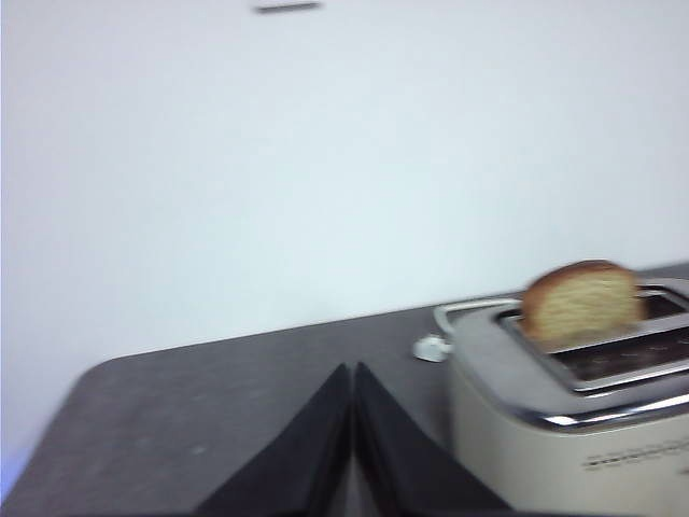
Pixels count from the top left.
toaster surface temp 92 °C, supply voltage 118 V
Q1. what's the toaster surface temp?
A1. 92 °C

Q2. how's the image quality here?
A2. Soft and a bit blurry.

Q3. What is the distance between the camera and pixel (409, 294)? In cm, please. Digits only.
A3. 83.2

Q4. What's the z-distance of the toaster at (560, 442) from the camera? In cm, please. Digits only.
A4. 30.2

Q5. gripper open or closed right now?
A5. It looks closed, with the fingertips together.

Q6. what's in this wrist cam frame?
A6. A slice of bread sticks out of a silver toaster on a dark surface against a plain white background, with black gripper fingers at the bottom edge.

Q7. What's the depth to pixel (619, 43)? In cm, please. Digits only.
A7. 75.5

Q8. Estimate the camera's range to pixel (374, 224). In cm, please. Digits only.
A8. 77.8

